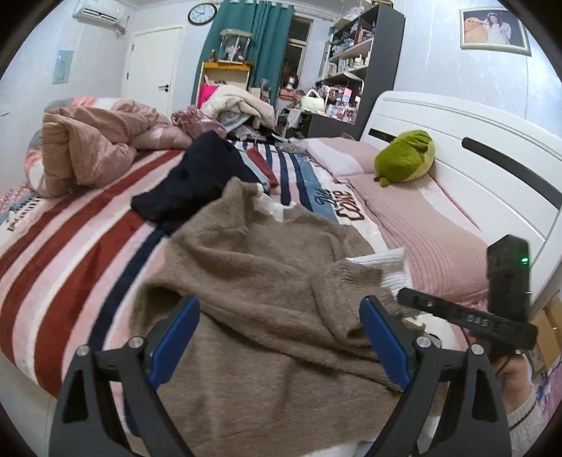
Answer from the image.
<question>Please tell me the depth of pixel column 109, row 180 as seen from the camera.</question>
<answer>~50.4cm</answer>
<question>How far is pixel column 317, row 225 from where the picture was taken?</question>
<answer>~49.4cm</answer>
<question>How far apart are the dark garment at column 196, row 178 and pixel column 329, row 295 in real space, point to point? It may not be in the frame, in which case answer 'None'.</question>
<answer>~30.0cm</answer>
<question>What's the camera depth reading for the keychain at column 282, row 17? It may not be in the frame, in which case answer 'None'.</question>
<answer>None</answer>
